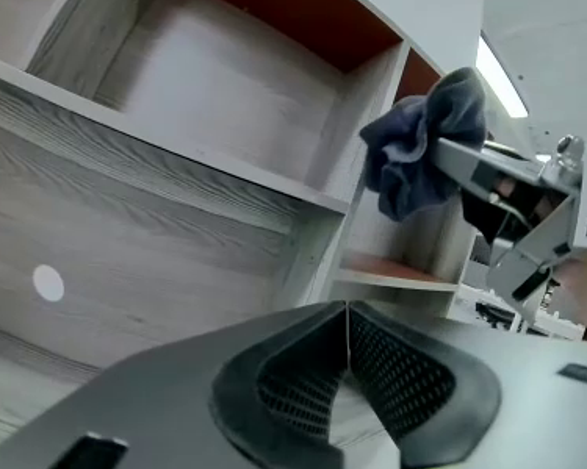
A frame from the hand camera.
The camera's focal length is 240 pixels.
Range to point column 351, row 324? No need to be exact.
11 centimetres

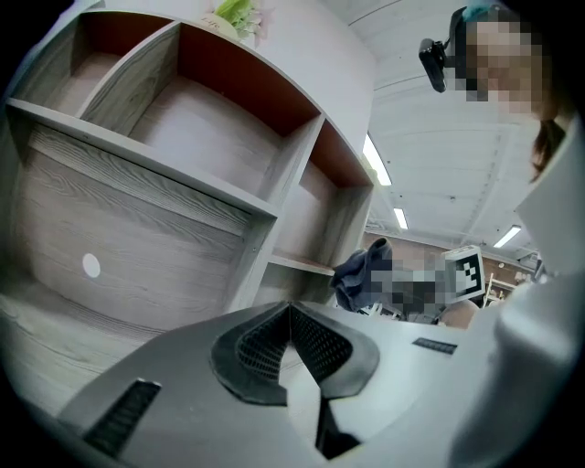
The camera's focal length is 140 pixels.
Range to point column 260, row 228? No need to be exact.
22 centimetres

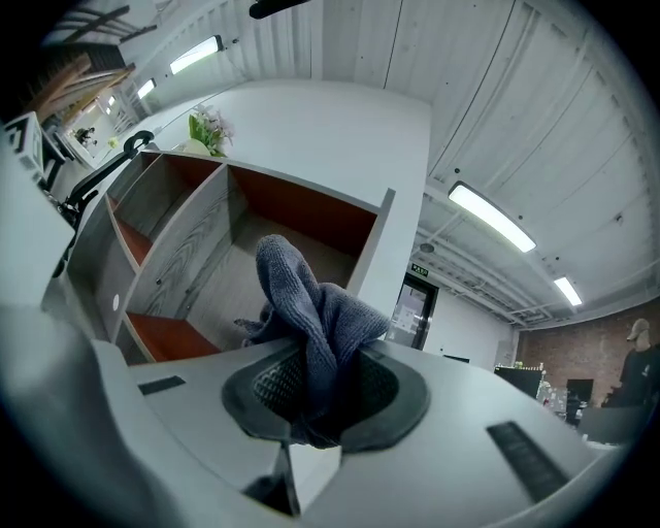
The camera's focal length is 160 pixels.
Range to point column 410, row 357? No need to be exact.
6 centimetres

